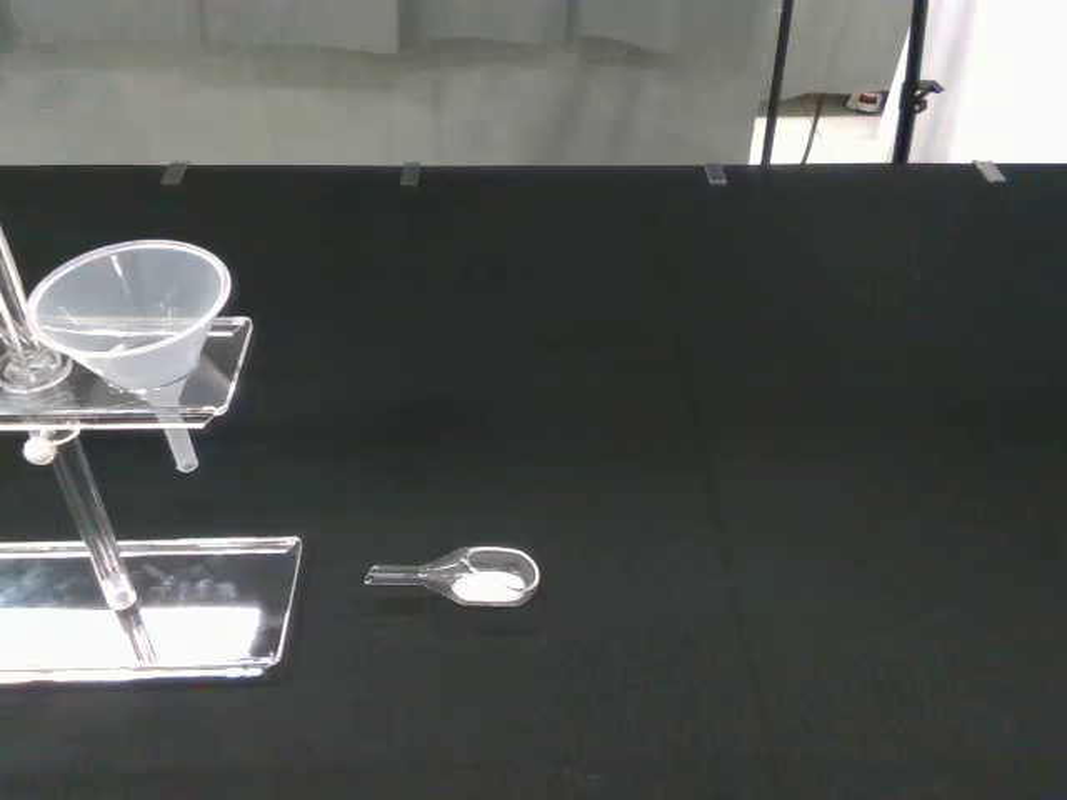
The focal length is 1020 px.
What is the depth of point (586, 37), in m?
1.309
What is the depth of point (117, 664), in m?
0.580
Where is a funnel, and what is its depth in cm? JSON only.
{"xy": [132, 319], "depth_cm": 50.4}
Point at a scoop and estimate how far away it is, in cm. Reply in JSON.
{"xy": [470, 577], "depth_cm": 62.6}
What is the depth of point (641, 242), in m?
0.940
